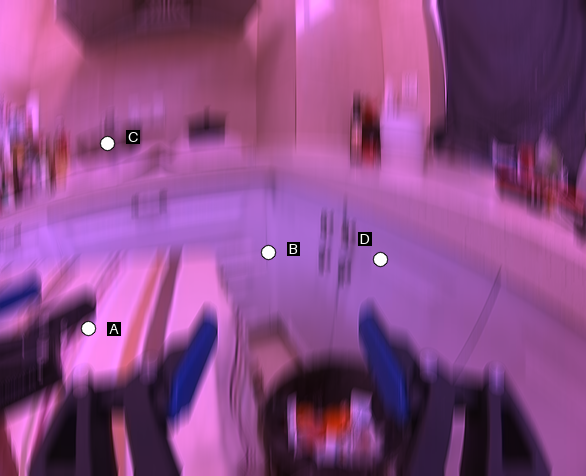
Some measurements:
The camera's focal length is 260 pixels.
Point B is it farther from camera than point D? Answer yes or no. yes
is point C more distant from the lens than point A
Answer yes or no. yes
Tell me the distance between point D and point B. about 56.0 cm
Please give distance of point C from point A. about 74.3 cm
